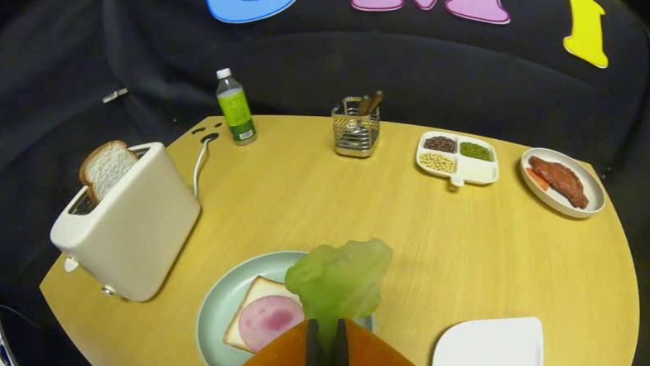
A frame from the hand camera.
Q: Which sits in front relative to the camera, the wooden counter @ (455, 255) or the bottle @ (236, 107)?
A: the wooden counter
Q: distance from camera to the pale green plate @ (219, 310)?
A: roughly 26.8 centimeters
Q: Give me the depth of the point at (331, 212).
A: roughly 41.5 centimeters
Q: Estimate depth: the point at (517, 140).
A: roughly 58.1 centimeters
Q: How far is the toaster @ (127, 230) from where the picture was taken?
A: roughly 27.7 centimeters
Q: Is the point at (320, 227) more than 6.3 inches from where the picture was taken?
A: yes
